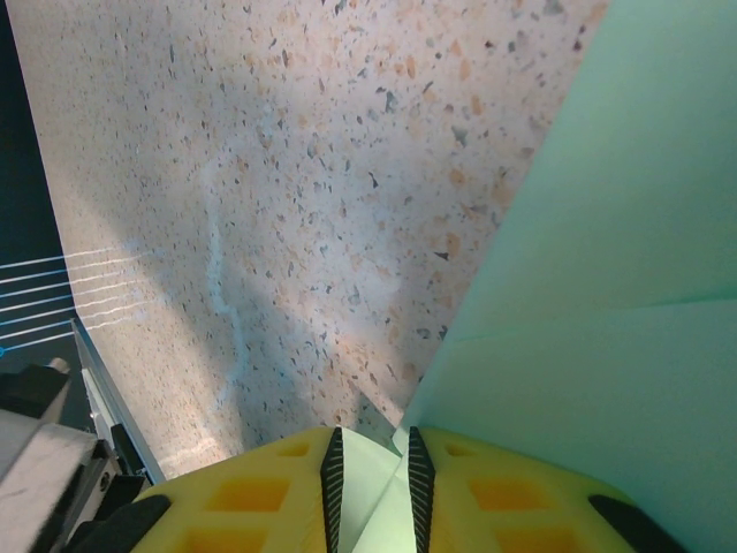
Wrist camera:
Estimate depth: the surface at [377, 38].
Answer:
8.1 centimeters.
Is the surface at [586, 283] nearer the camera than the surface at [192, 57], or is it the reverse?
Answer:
The surface at [586, 283].
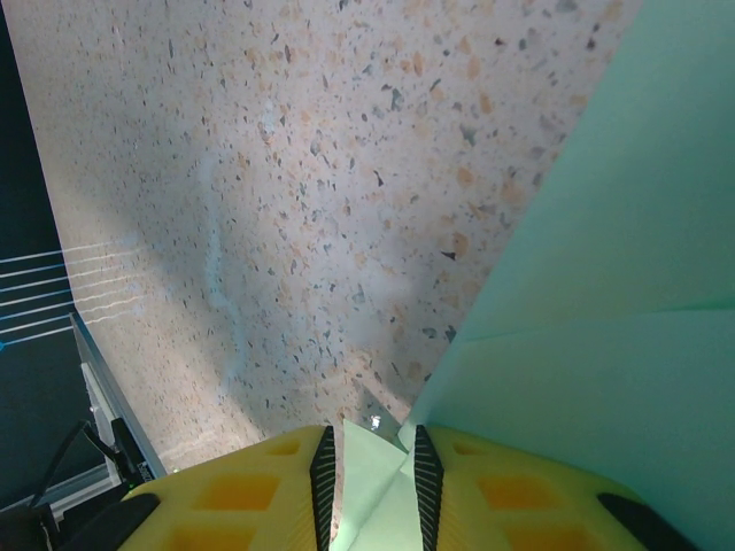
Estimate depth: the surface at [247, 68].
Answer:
11.5 centimeters.
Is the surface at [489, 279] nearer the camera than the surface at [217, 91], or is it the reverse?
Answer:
The surface at [489, 279].
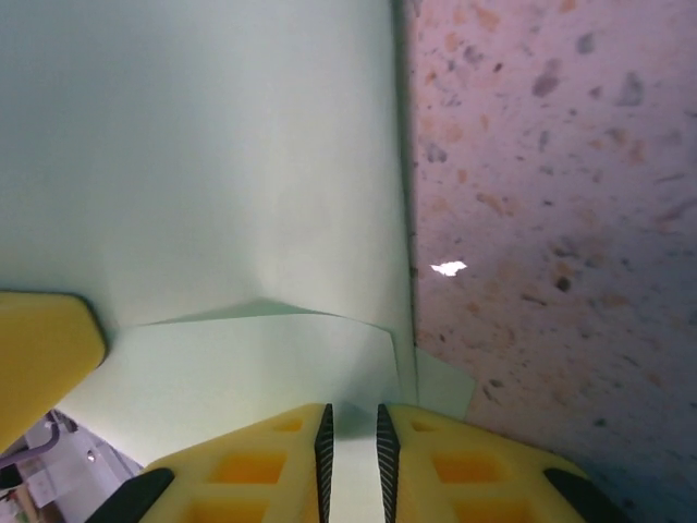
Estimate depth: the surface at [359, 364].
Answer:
8.7 centimeters.
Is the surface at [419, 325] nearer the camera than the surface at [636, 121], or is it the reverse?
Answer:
The surface at [636, 121].
